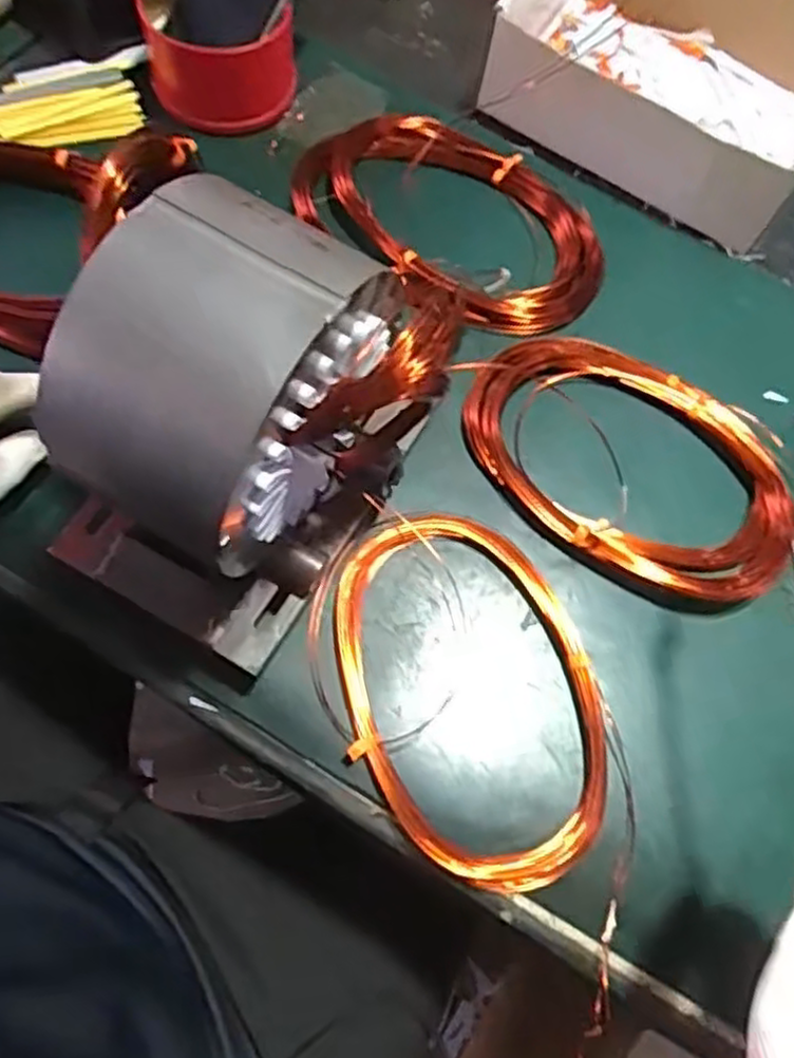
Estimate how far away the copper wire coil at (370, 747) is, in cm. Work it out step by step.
Endpoints: (453, 515), (497, 894)
Actual size ≈ 21.2 cm
Apparent size = √((497 - 453)² + (894 - 515)²) = 382 px
Focal length ≈ 790 px
Depth = focal length · actual size / apparent size = 790 · 21.2 / 382 = 43.8 cm
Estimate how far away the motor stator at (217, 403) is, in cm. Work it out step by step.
Endpoints: (306, 224), (143, 531)
Actual size ≈ 15.5 cm
Apparent size = √((306 - 143)² + (531 - 224)²) = 348 px
Depth = focal length · actual size / apparent size = 790 · 15.5 / 348 = 35.2 cm
